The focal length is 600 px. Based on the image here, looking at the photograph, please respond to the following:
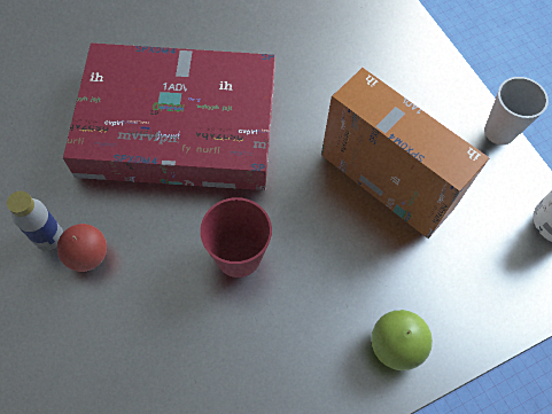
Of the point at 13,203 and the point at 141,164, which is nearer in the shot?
the point at 13,203

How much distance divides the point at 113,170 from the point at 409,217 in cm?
42.8

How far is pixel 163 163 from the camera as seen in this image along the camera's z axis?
0.842m

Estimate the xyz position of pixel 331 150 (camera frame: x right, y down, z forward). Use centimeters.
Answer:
(8.1, -8.2, 88.8)

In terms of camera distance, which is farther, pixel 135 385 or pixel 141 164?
pixel 141 164

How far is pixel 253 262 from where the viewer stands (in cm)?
76.1

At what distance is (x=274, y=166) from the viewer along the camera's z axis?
911 millimetres

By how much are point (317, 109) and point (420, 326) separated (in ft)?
1.262

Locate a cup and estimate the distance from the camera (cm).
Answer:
(519, 102), 91.3 cm

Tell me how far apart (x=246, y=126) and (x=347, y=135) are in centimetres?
14.8

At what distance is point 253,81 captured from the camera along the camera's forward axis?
904mm

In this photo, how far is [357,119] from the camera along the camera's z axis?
2.554 feet

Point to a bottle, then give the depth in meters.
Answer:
(35,220), 0.771 meters

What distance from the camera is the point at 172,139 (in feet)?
2.817

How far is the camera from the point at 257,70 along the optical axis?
91.3 centimetres

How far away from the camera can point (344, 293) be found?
829mm

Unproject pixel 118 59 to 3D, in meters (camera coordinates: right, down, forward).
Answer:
(-0.238, -0.224, 0.916)

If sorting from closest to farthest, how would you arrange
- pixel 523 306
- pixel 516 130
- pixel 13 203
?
pixel 13 203 < pixel 523 306 < pixel 516 130

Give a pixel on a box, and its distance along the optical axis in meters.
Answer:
(172, 117), 0.874 meters

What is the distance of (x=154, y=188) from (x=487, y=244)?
1.602 ft
